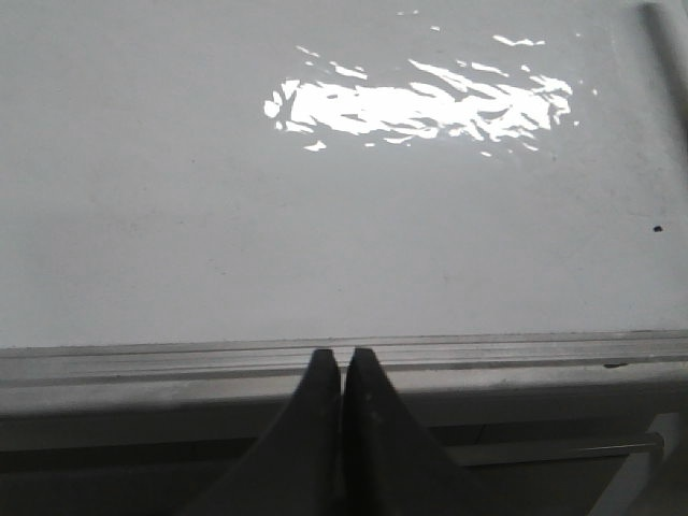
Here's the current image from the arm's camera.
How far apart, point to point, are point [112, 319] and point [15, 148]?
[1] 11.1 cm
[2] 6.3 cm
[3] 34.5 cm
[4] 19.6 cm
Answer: 2
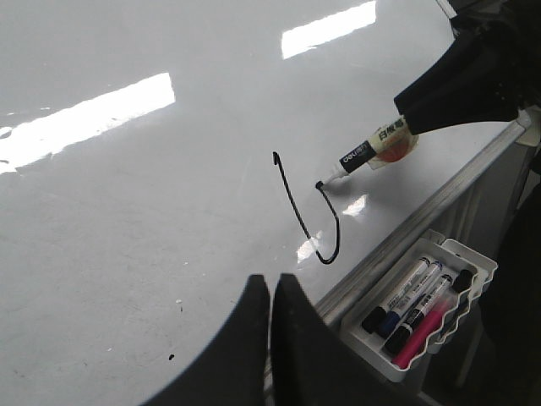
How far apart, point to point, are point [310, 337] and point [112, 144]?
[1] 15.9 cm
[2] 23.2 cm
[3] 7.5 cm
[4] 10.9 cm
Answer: 2
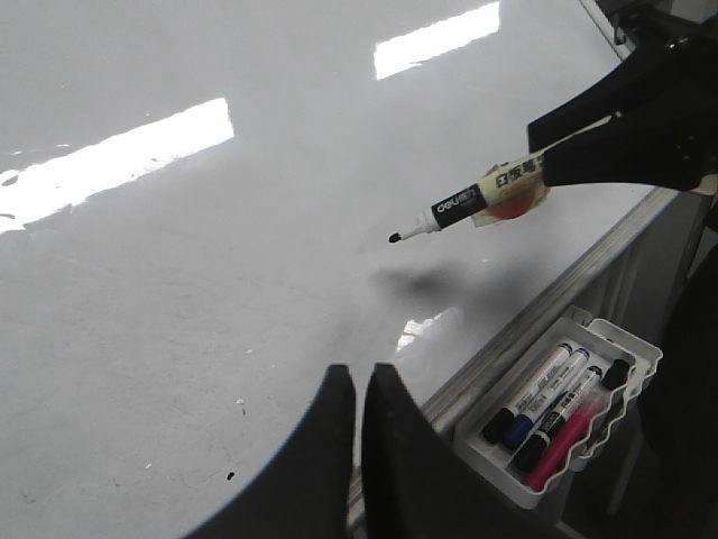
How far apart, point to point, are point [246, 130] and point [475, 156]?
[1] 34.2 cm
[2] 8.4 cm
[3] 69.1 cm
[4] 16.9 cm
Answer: 4
